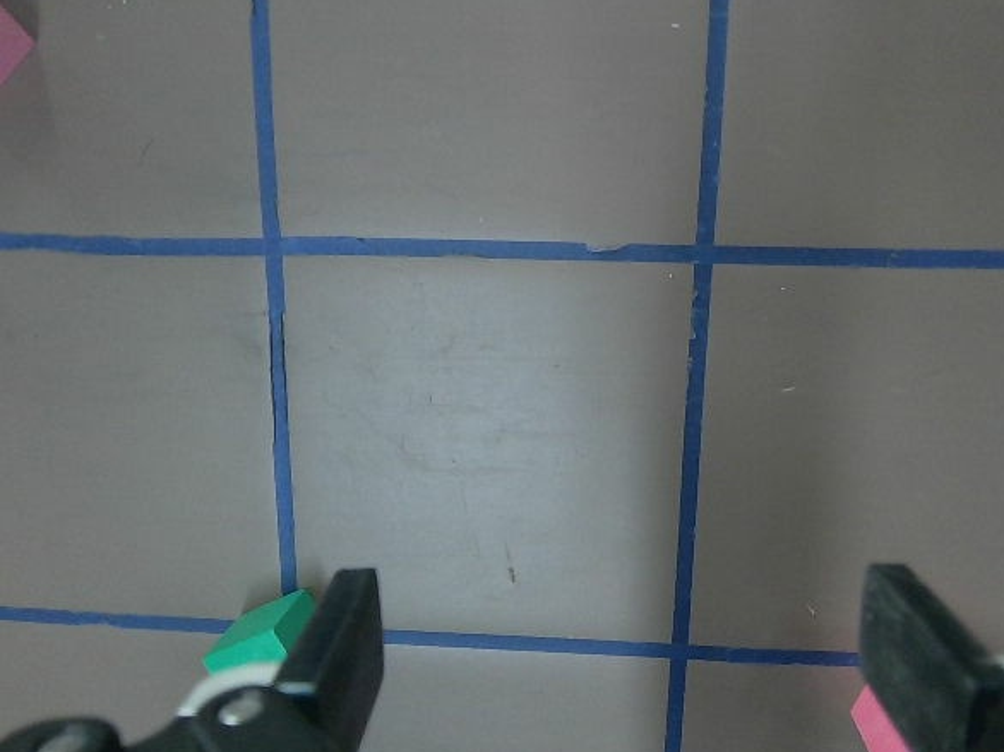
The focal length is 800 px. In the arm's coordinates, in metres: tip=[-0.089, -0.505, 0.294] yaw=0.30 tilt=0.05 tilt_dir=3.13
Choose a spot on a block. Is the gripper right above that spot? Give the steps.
Block: at (268, 631)
Going straight down, the gripper lands at: (619, 358)
Offset right in the image ≈ -0.198 m
Offset up in the image ≈ -0.148 m
Image right, in the arm's axes = (cos(yaw), sin(yaw)) = (cos(0.30), sin(0.30)) = (0.955, 0.296)
Image up, in the arm's axes = (-sin(yaw), cos(yaw)) = (-0.296, 0.955)
Move = offset right · image right + offset up · image up = -0.198 · (0.955, 0.296) + (-0.148) · (-0.296, 0.955) = (-0.145, -0.200) m
Target = tip + move = (-0.089, -0.505) + (-0.145, -0.200) = (-0.234, -0.705) m
Distance to move = √((-0.145)² + (-0.200)²) = 0.247 m
Lined up (within 0.02 m)? 0.247 ≥ 0.02, so no
